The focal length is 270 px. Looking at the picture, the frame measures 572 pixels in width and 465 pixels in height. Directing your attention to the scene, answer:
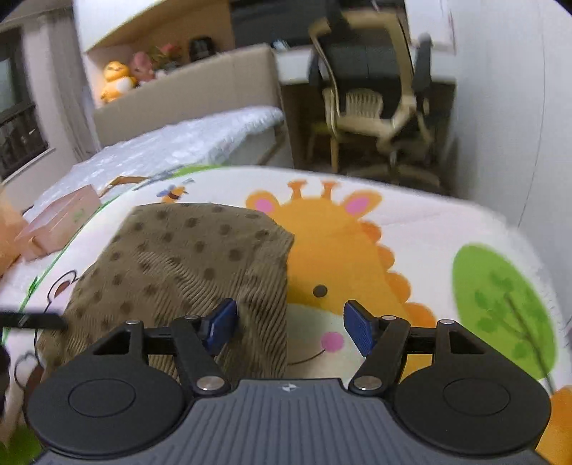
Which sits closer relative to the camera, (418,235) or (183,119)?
(418,235)

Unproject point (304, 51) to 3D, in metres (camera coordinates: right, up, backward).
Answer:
(0.065, 0.957, -1.069)

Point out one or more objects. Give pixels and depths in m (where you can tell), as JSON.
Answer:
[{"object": "white quilt", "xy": [179, 143]}, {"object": "cartoon play mat", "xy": [411, 222], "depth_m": 0.273}, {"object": "office chair", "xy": [375, 107], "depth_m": 0.940}, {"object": "pink box", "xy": [57, 222]}]

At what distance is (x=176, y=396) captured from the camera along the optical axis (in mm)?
49

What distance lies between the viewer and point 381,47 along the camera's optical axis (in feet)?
3.035

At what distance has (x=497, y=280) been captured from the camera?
0.628ft

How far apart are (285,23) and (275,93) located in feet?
1.839

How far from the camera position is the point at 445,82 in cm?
100.7

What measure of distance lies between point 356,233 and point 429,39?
0.917 m

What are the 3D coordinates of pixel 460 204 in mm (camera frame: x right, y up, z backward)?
(214, 53, -286)

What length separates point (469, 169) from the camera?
1.047m

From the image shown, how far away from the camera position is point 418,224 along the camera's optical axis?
268 millimetres

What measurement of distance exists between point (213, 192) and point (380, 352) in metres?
0.373

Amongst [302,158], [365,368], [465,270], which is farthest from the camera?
[302,158]

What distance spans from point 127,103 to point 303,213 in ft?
6.021

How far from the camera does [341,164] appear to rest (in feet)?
5.268

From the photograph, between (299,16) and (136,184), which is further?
(299,16)

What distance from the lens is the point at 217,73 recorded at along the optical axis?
46.28 inches
